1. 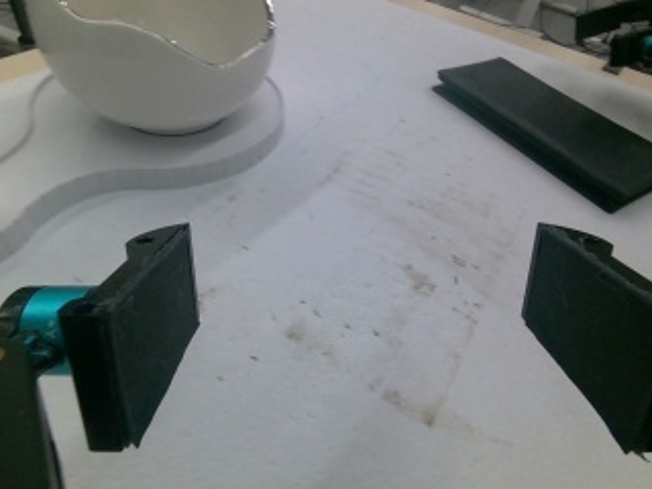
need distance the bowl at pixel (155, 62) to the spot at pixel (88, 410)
around 0.192m

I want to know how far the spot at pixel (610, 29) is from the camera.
around 0.415m

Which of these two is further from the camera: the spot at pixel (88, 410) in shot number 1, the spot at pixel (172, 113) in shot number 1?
the spot at pixel (172, 113) in shot number 1

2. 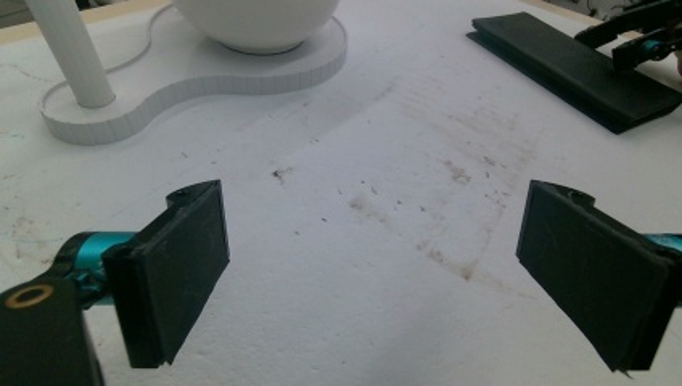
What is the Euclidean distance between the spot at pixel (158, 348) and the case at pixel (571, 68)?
around 0.388m

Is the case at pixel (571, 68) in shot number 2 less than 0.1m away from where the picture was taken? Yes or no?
no

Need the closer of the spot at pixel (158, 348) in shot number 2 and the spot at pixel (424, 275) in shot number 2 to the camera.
the spot at pixel (158, 348) in shot number 2

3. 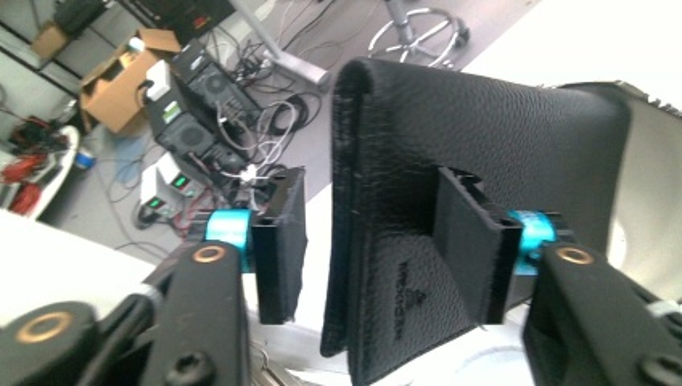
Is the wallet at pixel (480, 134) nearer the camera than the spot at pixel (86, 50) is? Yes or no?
yes

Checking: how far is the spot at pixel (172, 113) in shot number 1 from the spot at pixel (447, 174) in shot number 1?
around 0.186m

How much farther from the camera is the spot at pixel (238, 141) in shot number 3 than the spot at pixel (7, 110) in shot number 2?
1.307m

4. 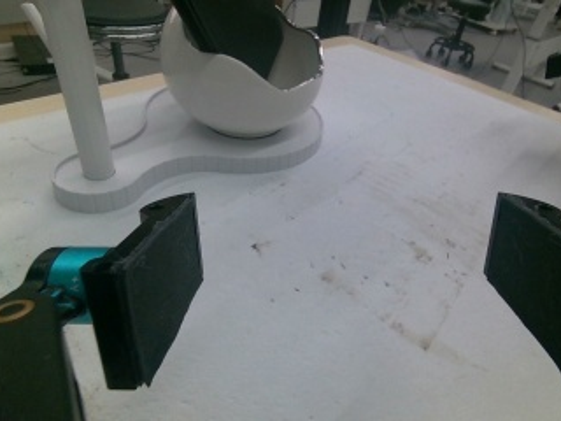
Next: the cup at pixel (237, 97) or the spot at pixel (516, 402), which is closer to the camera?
the spot at pixel (516, 402)

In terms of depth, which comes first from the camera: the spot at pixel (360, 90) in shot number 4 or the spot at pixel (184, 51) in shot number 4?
the spot at pixel (184, 51) in shot number 4

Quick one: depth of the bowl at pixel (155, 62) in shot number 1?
around 0.217m

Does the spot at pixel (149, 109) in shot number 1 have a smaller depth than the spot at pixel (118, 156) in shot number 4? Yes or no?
yes

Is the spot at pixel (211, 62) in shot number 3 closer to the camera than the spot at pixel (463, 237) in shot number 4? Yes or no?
no

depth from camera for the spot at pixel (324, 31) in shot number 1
around 0.467m

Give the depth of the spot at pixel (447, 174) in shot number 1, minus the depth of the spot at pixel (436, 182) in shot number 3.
0.210m

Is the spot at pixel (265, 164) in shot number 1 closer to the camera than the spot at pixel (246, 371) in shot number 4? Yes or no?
no

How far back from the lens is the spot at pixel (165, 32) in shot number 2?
around 0.283m

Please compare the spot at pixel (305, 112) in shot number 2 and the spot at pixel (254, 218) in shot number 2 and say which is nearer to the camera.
the spot at pixel (254, 218) in shot number 2

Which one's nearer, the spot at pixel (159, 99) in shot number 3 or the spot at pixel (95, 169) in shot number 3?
the spot at pixel (159, 99) in shot number 3

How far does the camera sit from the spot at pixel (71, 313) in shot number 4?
around 0.075m

